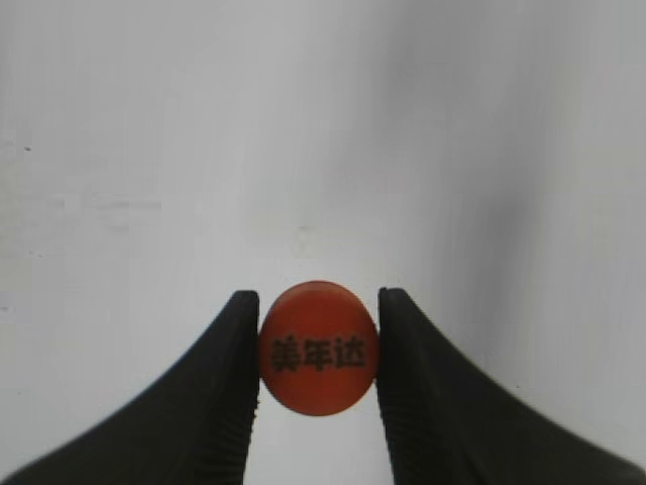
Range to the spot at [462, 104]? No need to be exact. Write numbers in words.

Twenty-six centimetres.

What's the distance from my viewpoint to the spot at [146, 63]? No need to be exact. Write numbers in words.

Twenty-seven centimetres.

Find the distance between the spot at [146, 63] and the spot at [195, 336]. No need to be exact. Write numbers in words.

Fifteen centimetres.

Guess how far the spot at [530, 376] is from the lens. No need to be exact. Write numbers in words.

Twenty-six centimetres.

